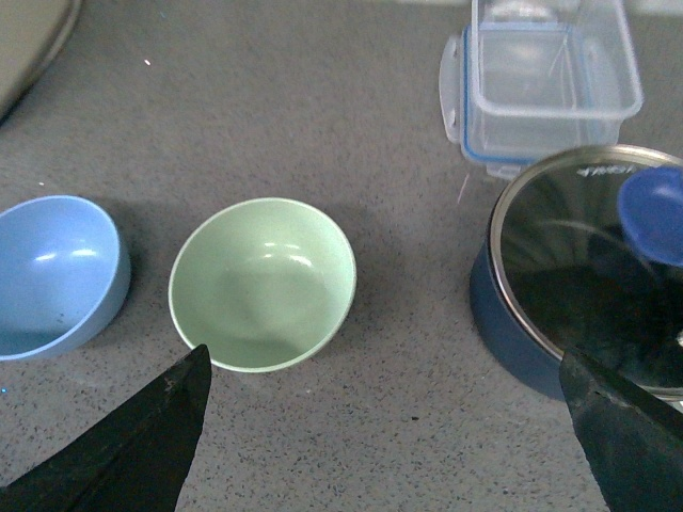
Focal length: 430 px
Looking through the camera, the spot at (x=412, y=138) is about 42.2 cm away.
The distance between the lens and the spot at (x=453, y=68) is 44.4 cm.
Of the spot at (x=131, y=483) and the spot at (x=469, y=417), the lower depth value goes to the spot at (x=131, y=483).
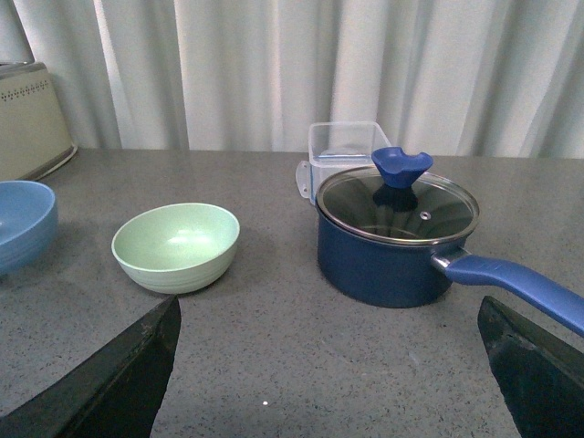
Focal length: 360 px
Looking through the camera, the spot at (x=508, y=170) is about 69.1 cm away.
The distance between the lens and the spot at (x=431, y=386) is 29.7 cm.
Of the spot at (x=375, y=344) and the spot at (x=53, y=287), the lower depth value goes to the spot at (x=375, y=344).
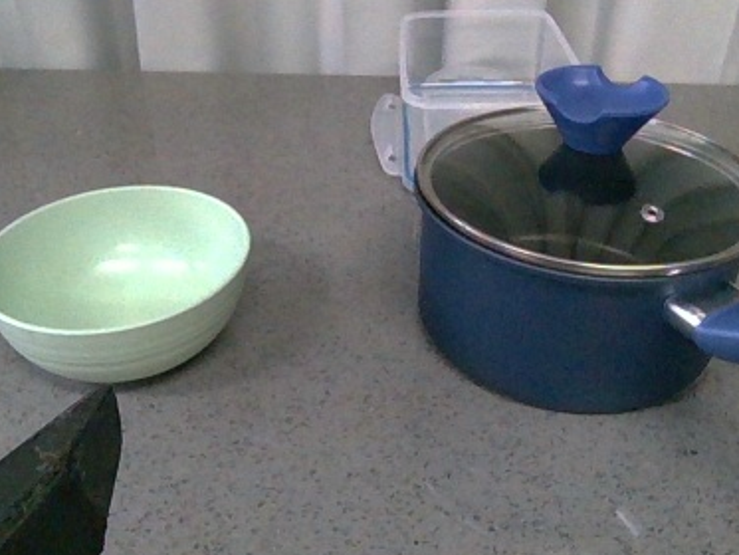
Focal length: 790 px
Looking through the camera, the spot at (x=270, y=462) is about 35.6 cm away.
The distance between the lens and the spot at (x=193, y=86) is 73.8 cm.
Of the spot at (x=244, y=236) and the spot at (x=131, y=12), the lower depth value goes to the spot at (x=244, y=236).
